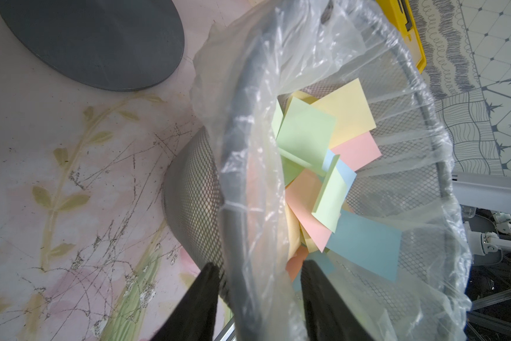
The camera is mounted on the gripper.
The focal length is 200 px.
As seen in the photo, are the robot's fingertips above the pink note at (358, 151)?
No.
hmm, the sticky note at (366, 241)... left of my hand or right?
The sticky note at (366, 241) lies to the gripper's right.
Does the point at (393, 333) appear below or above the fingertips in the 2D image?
In the 2D image, the point at (393, 333) is below the fingertips.
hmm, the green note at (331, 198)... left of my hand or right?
The green note at (331, 198) lies to the gripper's right.
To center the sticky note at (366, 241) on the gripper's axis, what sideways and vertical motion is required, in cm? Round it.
The in-plane displacement from the gripper axis to the sticky note at (366, 241) amounts to 10 cm to the right and 6 cm down.
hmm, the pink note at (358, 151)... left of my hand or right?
The pink note at (358, 151) lies to the gripper's right.
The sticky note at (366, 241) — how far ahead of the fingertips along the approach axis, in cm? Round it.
Only counting the approach direction, the sticky note at (366, 241) is forward of the fingertip plane by 7 cm.
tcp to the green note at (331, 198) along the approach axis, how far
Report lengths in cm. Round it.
Counting only the direction the gripper points, the green note at (331, 198) is ahead of the jaw tips by 8 cm.
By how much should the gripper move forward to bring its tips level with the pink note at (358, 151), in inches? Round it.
The along-axis distance from the fingertips to the pink note at (358, 151) works out to 5 in.
